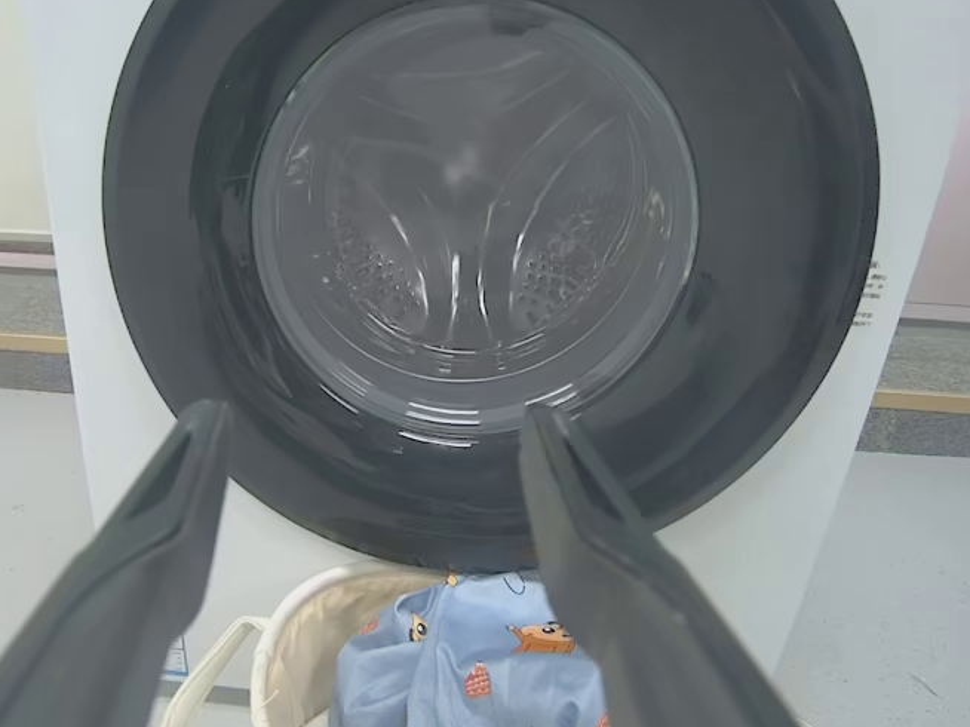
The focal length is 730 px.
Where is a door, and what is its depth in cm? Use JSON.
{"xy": [493, 184], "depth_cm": 51.2}
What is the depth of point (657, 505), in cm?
51.0
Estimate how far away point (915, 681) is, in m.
0.763
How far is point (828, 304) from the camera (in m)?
0.452
